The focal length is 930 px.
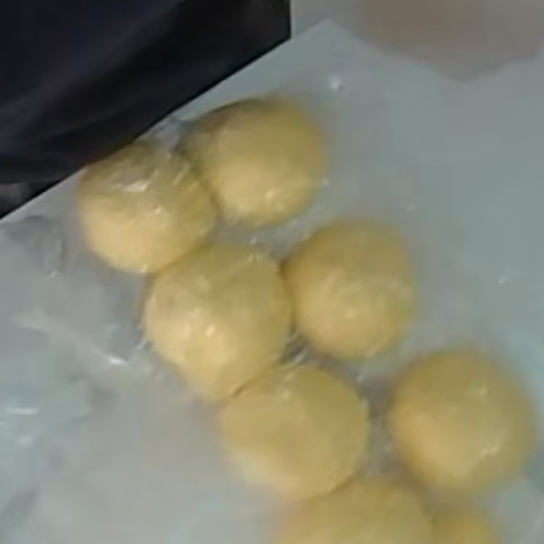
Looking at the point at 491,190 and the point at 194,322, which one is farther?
the point at 491,190

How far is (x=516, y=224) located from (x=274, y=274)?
6.19 inches

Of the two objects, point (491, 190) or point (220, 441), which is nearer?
point (220, 441)

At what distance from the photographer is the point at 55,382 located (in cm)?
48.1

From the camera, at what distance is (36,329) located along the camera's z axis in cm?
48.5

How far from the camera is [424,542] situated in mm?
472

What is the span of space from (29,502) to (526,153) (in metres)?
0.334

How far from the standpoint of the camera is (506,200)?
0.551 metres

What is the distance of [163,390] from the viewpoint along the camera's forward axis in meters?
0.478

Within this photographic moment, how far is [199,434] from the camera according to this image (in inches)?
18.64

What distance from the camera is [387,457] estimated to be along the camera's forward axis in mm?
471

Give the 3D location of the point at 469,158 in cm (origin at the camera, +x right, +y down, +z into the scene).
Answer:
(11.1, -6.5, 55.0)

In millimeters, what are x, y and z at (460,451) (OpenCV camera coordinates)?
(89, 85, 474)

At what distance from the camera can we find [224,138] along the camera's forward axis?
0.470 metres

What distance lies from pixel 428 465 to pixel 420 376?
0.139ft

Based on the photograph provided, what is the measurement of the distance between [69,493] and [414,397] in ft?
0.587

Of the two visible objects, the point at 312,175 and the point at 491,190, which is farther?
the point at 491,190

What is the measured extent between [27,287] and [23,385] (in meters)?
0.051

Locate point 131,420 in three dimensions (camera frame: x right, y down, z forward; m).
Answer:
(-0.072, 0.076, 0.478)

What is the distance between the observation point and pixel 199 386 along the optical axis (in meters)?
0.476

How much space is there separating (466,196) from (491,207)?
16 mm
